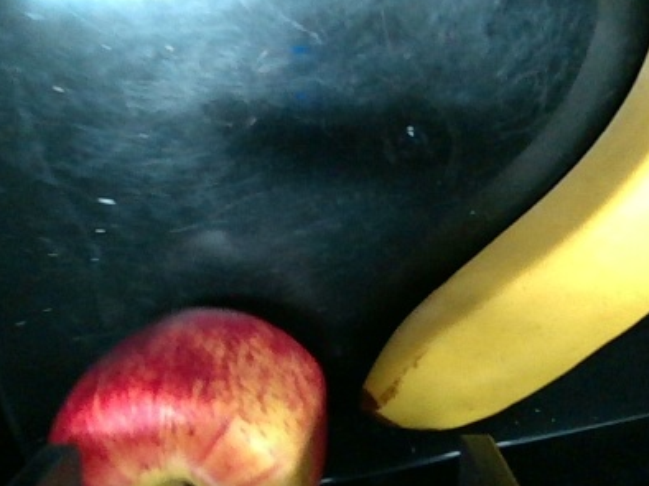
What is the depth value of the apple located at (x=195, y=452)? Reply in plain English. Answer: The range from the camera to the apple located at (x=195, y=452) is 5.7 inches.
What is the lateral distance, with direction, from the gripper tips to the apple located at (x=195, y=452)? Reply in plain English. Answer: The TCP must translate sideways to align with the apple located at (x=195, y=452), by 0.7 inches to the left.
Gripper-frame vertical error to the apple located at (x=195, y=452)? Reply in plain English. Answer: In the wrist camera image, the vertical offset of the apple located at (x=195, y=452) from the gripper's pointing line is 0.3 inches up.
